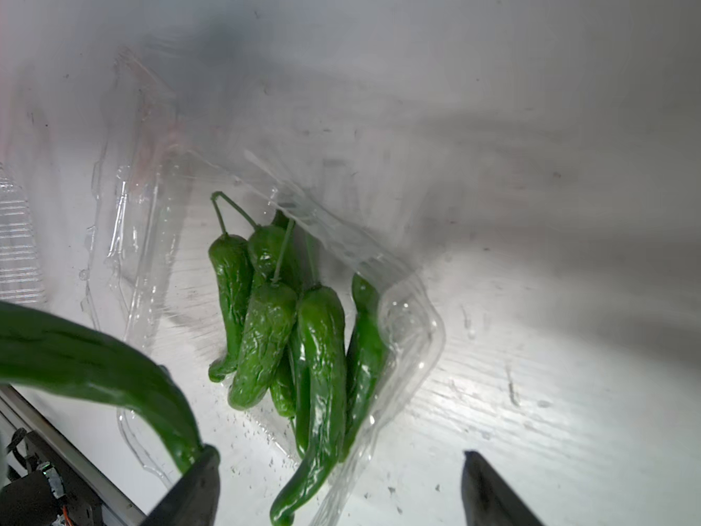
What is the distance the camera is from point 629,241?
113 mm

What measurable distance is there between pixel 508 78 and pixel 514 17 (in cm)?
1.8

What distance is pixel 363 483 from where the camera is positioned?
183 millimetres

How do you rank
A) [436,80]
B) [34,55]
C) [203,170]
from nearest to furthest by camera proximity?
[436,80]
[203,170]
[34,55]

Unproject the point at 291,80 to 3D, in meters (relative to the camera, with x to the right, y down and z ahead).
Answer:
(-0.029, -0.082, 0.171)

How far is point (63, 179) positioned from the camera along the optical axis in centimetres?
32.3

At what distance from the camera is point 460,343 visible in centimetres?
14.6

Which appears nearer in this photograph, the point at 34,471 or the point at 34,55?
the point at 34,55

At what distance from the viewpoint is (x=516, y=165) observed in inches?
4.97

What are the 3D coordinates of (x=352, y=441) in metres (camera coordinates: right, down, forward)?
(0.001, 0.072, 0.152)

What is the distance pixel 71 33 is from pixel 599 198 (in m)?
0.38

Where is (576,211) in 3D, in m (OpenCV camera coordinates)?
(0.075, -0.016, 0.119)

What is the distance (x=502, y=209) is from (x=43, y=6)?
0.41 meters

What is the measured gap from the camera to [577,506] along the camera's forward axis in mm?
131

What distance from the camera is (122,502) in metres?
0.36

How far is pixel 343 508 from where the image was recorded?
0.19 m

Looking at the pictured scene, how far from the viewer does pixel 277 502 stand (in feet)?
0.50

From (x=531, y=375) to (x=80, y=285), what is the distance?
0.39 meters

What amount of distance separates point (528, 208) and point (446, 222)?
0.03m

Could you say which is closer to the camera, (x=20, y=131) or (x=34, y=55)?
(x=34, y=55)

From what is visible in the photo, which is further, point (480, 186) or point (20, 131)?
point (20, 131)

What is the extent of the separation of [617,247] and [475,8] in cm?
9.0

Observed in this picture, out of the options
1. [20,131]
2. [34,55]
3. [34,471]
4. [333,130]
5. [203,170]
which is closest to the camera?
[333,130]
